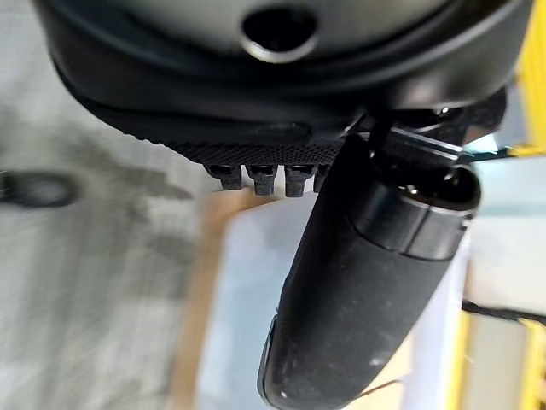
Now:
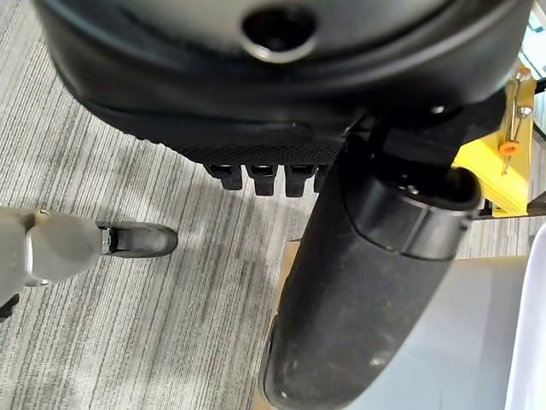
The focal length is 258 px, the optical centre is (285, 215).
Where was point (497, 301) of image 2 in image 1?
hidden
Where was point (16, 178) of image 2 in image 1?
out of view
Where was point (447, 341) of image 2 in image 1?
hidden
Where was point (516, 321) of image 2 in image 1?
hidden
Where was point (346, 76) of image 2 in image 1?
on the gripper
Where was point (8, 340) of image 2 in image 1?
out of view
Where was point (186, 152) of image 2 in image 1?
on the gripper
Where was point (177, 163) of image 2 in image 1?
hidden
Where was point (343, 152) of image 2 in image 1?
on the gripper
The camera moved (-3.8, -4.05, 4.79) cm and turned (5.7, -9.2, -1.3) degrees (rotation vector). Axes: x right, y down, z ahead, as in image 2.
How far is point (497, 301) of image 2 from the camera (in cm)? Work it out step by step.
Match in image 1: hidden, so can't triangulate
Depth: about 20.8 cm
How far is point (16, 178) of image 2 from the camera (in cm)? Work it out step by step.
Match in image 1: out of view, so can't triangulate
Depth: about 43.8 cm
